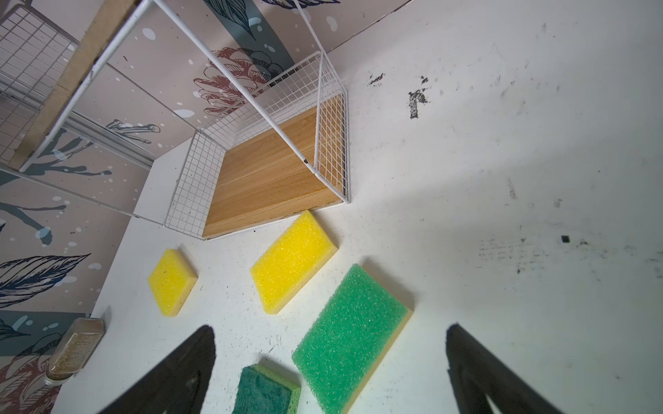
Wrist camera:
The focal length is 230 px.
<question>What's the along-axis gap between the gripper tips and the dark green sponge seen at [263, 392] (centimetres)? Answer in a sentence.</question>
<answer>The along-axis distance from the fingertips to the dark green sponge seen at [263, 392] works out to 7.4 centimetres.</answer>
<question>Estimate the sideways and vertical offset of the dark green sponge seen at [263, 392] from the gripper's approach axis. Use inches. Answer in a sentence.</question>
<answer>To line the gripper up with the dark green sponge seen at [263, 392] in its own frame, it should move 2.7 inches to the left and 7.5 inches down.</answer>
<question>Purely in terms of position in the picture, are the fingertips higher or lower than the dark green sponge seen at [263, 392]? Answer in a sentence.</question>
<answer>The fingertips are higher in the picture.</answer>
